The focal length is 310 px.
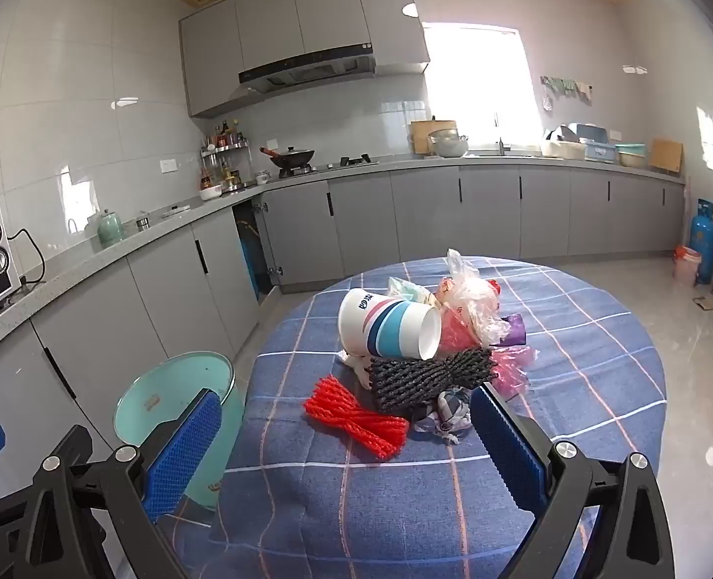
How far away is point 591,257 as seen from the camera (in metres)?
1.849

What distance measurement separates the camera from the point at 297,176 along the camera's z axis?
1.813 metres

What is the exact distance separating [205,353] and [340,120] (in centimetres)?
218.5

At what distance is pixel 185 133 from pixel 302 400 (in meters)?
2.277

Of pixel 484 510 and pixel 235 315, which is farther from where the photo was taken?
pixel 235 315

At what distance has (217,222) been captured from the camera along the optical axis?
4.252 ft

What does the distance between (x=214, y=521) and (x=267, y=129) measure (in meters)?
2.522

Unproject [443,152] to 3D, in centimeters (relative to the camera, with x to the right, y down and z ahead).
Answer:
(55.4, -86.8, 175.4)

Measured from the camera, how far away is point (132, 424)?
0.352 meters

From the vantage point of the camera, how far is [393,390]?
24.2 centimetres

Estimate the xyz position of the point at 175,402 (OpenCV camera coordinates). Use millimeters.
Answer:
(-333, 207, 468)

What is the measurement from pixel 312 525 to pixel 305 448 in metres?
0.075

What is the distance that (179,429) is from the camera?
0.236 ft

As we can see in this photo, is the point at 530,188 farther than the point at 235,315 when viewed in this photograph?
Yes

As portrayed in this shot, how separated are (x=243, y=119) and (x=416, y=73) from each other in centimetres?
142.1

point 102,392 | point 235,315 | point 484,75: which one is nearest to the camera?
point 102,392

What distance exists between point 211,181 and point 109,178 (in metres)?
0.953

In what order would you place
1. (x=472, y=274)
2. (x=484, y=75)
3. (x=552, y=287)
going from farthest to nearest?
(x=484, y=75) > (x=552, y=287) > (x=472, y=274)

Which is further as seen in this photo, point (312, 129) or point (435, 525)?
point (312, 129)

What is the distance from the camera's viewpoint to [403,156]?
7.108 ft

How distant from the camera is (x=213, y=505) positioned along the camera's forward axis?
36.5cm

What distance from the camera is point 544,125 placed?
1.966 meters

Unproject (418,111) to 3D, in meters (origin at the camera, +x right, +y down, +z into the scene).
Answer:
(0.489, -1.382, 2.061)
